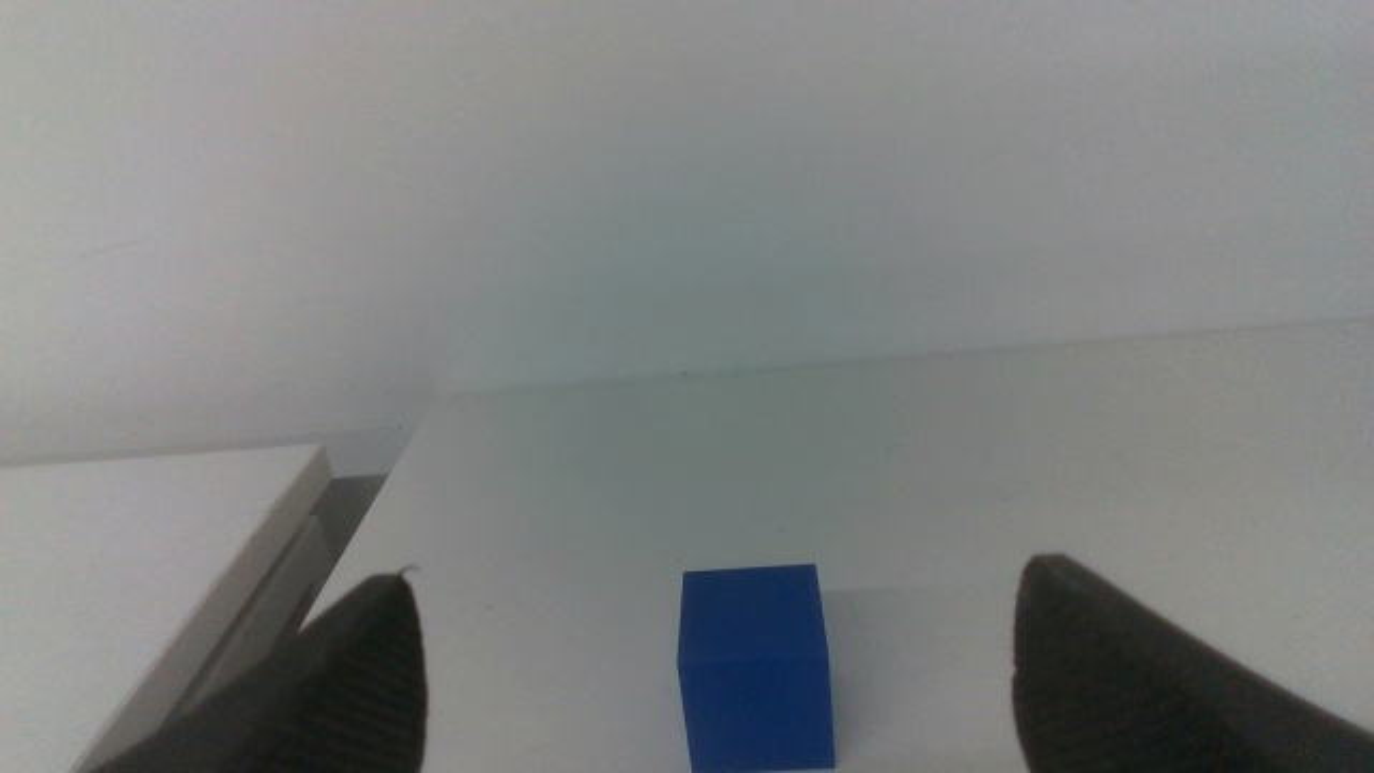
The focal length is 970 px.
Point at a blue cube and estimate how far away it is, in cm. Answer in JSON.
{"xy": [752, 634], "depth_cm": 31.8}
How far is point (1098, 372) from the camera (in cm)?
58.1
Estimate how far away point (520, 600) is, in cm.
44.0
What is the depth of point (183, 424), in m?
0.659
